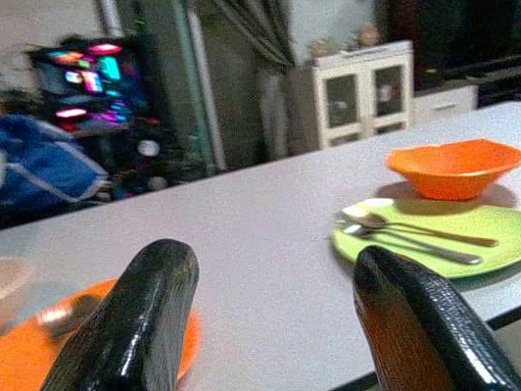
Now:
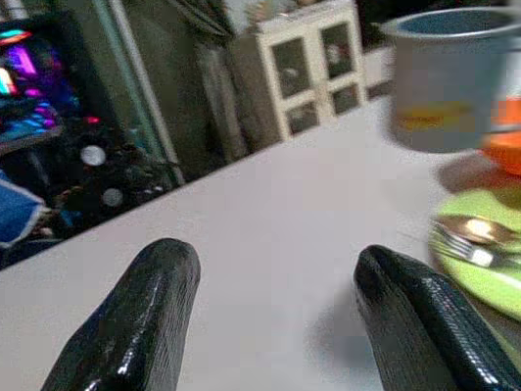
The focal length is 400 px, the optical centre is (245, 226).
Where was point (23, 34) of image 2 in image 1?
[115, 48]
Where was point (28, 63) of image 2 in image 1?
[115, 70]
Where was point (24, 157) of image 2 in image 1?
[97, 141]
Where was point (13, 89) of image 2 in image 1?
[99, 89]
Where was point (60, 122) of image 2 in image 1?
[130, 119]
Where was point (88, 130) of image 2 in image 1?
[149, 128]
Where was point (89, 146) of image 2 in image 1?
[146, 140]
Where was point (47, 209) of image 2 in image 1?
[108, 182]
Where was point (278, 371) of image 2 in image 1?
[211, 273]
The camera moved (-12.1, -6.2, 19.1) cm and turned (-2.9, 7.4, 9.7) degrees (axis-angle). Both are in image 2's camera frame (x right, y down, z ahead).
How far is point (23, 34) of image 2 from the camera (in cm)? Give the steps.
Same point in image 1: (115, 48)
Lens distortion: small
Without the rotation = (115, 48) rotated by (2.9, -7.4, -9.7) degrees = (18, 43)
Parallax in y = 43 - 34 = 9 px, too small to triangulate
Depth ≈ 103.2 cm
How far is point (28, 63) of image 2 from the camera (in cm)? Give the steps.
Same point in image 1: (115, 70)
Lens distortion: small
Without the rotation = (115, 70) rotated by (2.9, -7.4, -9.7) degrees = (23, 67)
Parallax in x = 23 - 28 = -5 px, too small to triangulate
Depth ≈ 106.4 cm
